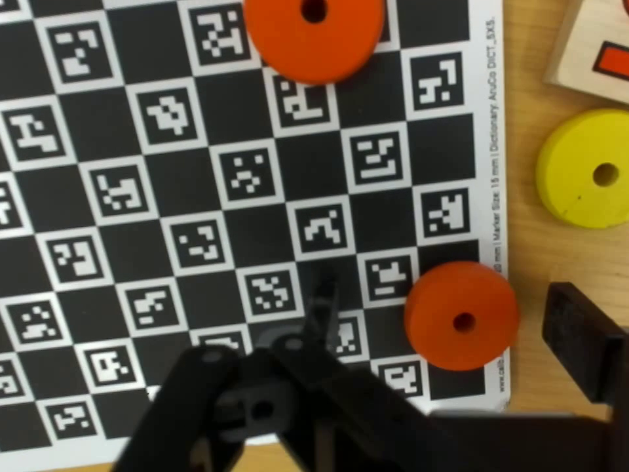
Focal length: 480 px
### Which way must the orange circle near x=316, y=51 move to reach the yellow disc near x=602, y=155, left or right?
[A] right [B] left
A

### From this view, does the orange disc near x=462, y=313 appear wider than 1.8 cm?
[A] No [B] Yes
B

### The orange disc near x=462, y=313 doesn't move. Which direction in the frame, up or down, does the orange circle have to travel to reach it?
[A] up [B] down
B

